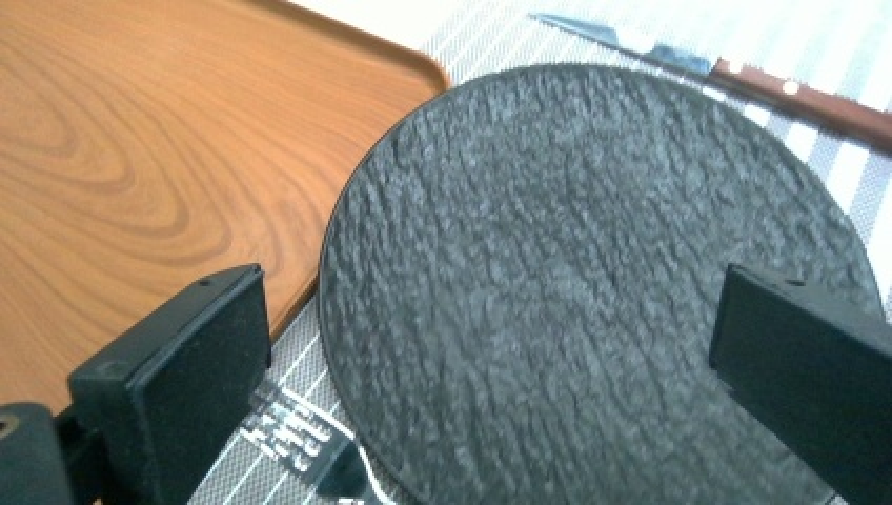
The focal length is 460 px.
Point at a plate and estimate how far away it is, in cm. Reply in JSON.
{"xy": [590, 261], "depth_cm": 19.0}
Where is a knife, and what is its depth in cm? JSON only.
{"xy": [739, 72], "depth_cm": 23.1}
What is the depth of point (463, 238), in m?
0.20
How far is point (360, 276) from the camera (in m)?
0.18
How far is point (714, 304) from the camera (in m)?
0.18
